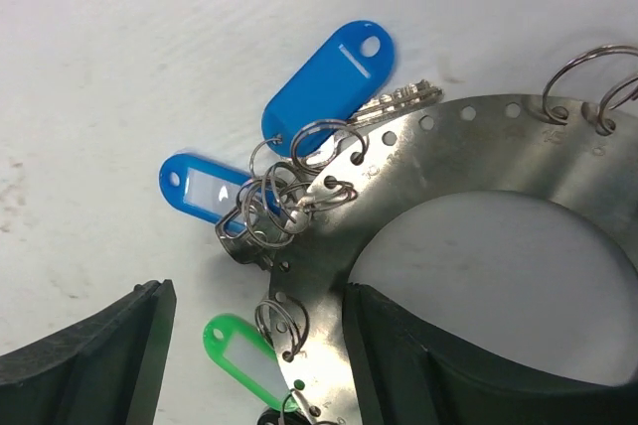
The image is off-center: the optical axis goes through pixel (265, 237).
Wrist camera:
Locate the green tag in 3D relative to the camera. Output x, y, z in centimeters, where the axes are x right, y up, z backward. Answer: -1.1, -4.4, -16.9
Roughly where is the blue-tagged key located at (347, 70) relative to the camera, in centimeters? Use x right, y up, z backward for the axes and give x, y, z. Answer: 2.4, 5.0, -12.8
